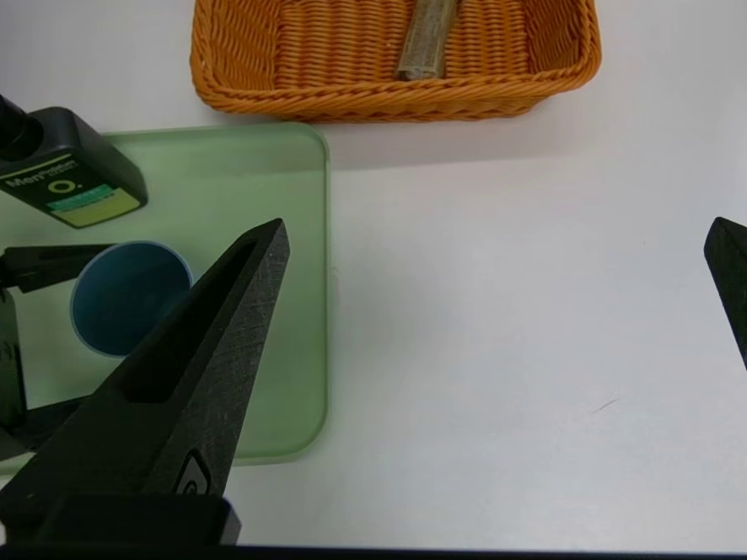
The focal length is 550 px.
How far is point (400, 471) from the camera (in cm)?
38.7
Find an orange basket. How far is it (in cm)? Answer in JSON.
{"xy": [303, 13], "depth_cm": 50.1}
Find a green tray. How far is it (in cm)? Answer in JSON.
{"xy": [235, 177], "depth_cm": 45.7}
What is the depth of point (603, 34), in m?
0.512
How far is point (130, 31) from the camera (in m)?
0.510
